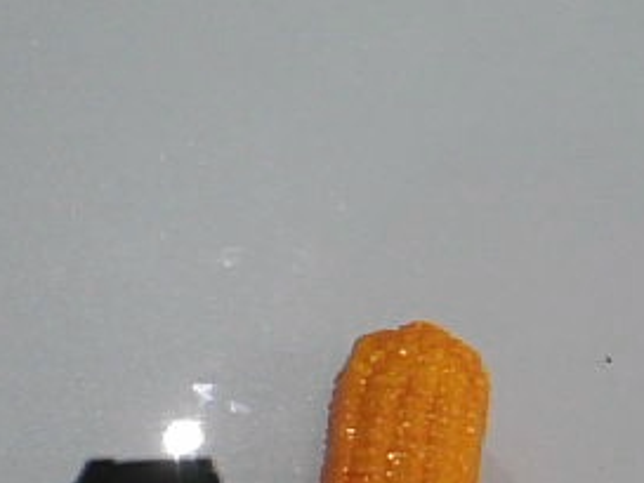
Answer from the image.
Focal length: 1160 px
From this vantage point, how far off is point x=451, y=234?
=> 0.413 meters from the camera.
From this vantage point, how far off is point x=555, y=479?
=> 0.348 meters from the camera.
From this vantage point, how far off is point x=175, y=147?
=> 0.449 meters from the camera.
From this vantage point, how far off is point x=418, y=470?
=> 0.307 meters from the camera.
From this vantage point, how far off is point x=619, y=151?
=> 0.435 meters from the camera.
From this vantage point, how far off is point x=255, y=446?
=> 0.362 meters from the camera.
